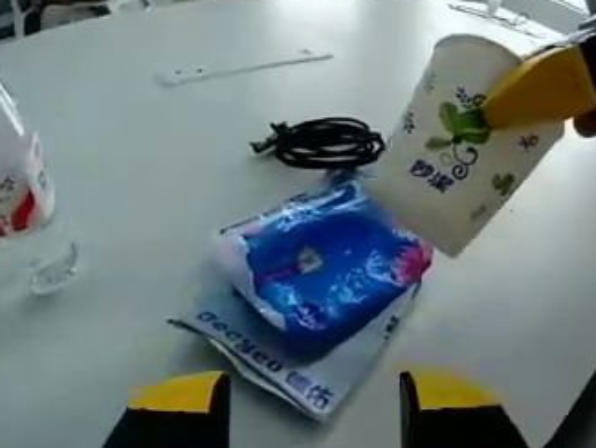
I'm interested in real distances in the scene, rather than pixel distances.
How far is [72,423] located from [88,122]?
36.0cm

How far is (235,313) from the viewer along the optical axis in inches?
9.22

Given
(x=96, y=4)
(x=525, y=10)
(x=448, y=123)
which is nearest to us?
(x=448, y=123)

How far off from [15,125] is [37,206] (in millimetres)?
51

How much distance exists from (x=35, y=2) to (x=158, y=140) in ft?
8.765

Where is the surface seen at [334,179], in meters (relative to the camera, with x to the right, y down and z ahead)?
(0.032, -0.040, 0.342)

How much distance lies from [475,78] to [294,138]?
258 mm

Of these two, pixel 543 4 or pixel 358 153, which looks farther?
pixel 543 4

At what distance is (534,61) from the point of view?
117mm

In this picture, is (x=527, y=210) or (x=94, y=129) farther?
(x=94, y=129)

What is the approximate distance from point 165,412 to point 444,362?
0.195 metres

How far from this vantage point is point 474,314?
25.3 cm

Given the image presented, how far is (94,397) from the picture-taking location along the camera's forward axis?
0.190 meters

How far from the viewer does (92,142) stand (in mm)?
381

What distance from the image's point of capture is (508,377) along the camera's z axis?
0.215m

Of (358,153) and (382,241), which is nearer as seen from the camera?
(382,241)

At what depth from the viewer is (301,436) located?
7.43 inches

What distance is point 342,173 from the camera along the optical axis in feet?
1.128

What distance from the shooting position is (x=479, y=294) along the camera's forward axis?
0.876 feet

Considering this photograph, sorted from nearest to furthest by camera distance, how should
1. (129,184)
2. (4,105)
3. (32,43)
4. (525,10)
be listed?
(4,105) → (129,184) → (32,43) → (525,10)

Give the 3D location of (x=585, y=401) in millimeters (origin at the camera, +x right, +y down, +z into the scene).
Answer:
(200, 129, 196)

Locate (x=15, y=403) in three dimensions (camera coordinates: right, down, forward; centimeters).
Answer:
(-17.6, 11.3, 17.4)

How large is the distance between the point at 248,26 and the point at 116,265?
65.5cm
